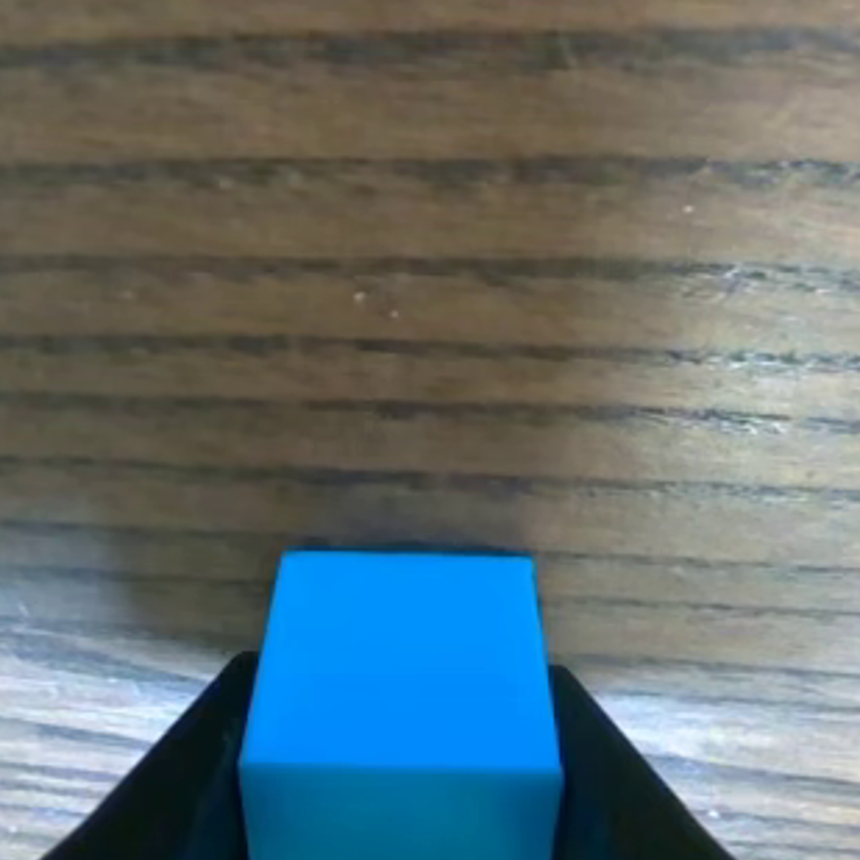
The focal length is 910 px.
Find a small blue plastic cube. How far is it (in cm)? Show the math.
Pixel: (402, 780)
Edge pixels: (246, 734), (555, 734)
Apparent span = 555 - 246 = 309 px
Actual span: about 2.5 cm
Depth = focal length * actual span / apparent span = 910 * 2.5 / 309 = 7.4 cm
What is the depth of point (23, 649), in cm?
10.4
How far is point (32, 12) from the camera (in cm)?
7.0
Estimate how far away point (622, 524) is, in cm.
9.2
